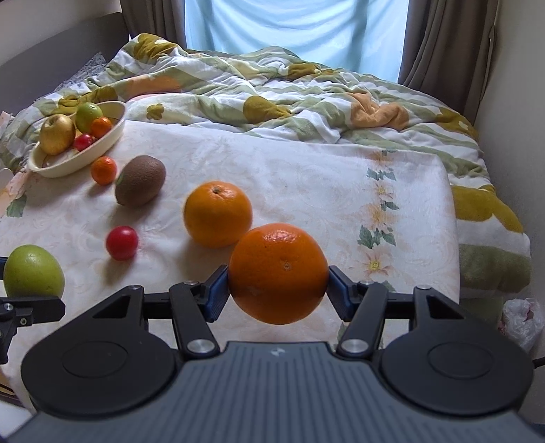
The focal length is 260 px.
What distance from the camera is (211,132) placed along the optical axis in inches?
13.71

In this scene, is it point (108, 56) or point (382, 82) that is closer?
point (382, 82)

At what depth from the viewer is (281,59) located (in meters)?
0.994

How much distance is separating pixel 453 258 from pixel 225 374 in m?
0.226

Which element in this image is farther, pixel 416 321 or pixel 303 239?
pixel 303 239

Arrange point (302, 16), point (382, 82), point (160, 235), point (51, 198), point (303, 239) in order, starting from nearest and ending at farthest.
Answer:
1. point (303, 239)
2. point (160, 235)
3. point (51, 198)
4. point (382, 82)
5. point (302, 16)

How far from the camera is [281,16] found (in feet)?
3.608

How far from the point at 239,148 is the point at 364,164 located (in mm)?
155

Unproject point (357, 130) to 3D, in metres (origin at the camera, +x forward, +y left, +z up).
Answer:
(0.696, -0.247, 0.261)

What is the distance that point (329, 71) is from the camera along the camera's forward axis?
990 mm

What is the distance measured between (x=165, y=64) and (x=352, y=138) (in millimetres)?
750

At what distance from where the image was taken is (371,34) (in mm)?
1034

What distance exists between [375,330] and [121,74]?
4.209 ft

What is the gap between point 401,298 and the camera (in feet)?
0.286

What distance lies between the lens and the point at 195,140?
32.5 centimetres

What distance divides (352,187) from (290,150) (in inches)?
3.78

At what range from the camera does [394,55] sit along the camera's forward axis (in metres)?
1.073

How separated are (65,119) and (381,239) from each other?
47.8cm

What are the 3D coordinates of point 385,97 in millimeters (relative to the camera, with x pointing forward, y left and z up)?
(846, -428, 465)

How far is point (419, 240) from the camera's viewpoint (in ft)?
0.708

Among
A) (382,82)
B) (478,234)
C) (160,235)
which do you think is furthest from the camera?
(382,82)

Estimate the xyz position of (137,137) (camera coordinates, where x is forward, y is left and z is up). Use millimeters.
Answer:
(341, 204, 124)

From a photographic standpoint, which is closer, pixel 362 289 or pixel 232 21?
pixel 362 289
